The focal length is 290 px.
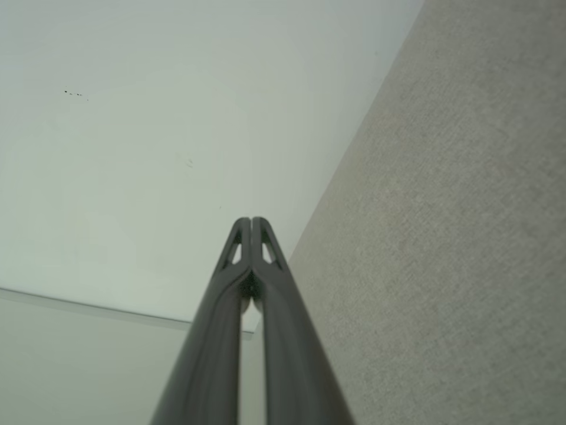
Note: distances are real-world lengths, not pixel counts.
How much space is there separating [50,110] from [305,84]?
1.746ft

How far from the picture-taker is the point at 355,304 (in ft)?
0.969

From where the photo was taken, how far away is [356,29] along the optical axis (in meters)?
0.501

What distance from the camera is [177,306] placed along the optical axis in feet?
3.118

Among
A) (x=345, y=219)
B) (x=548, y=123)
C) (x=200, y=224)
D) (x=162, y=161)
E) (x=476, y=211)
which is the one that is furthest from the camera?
(x=200, y=224)

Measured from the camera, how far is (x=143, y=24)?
1.556 feet

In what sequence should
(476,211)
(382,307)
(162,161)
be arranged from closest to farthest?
1. (476,211)
2. (382,307)
3. (162,161)

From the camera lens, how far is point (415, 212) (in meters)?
0.246

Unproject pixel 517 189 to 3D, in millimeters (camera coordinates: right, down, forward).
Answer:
(129, -13, 172)

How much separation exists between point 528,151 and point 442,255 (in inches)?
3.09

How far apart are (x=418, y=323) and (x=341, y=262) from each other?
13.5 cm

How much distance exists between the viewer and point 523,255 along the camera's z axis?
162 millimetres

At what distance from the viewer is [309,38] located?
505 mm

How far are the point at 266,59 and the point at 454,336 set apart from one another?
0.504 m

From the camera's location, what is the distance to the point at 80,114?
1.826 ft

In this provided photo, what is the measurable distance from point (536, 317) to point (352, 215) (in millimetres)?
208

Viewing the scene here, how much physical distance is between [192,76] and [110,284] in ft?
2.350

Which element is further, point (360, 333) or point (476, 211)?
point (360, 333)

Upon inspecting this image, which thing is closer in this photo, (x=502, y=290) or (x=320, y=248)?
(x=502, y=290)

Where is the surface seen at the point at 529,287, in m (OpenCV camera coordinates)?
(0.124, 0.038, 0.156)

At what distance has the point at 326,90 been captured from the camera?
55.9 cm

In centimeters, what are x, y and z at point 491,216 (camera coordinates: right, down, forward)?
(12.2, 0.3, 18.3)

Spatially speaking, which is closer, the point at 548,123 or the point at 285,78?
the point at 548,123
